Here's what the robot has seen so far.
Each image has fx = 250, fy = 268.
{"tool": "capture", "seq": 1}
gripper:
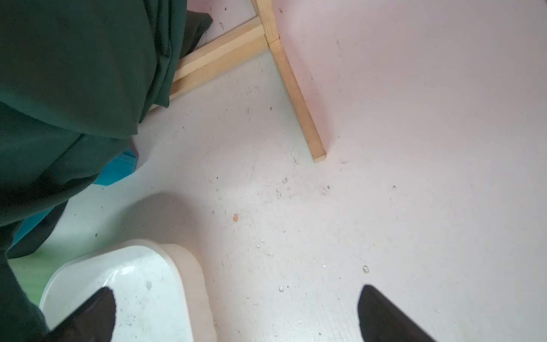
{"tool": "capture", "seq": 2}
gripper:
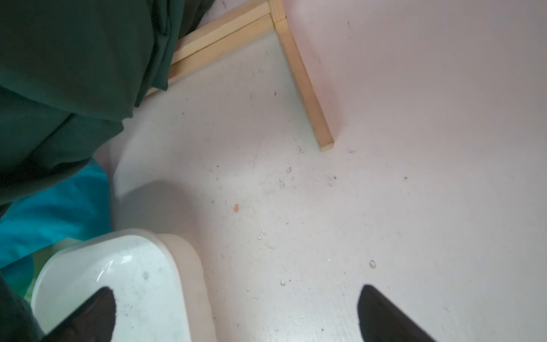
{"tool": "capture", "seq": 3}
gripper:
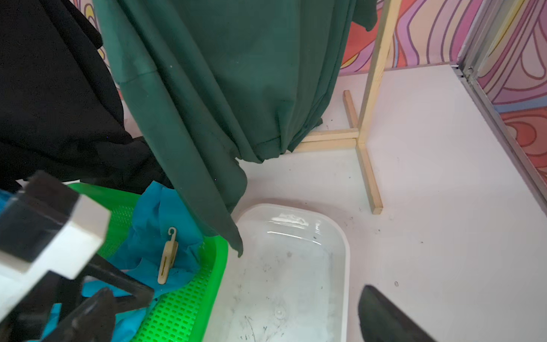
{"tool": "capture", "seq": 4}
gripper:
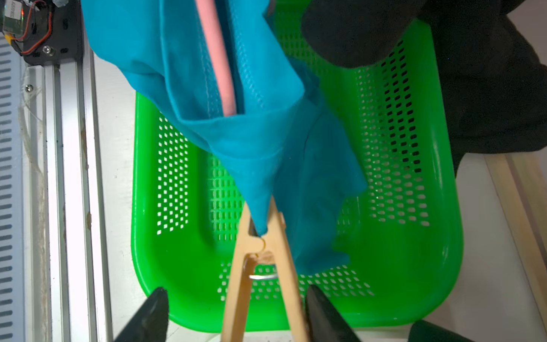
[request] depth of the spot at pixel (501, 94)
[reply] 29.0 centimeters
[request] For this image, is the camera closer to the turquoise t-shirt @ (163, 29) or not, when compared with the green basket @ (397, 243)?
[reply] yes
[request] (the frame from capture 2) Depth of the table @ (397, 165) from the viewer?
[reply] 23.7 centimeters
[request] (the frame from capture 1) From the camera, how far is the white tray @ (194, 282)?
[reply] 23.4 centimeters
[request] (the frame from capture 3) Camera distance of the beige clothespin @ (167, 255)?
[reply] 36.7 centimeters
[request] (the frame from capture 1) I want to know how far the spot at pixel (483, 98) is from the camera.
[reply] 24.8 centimeters
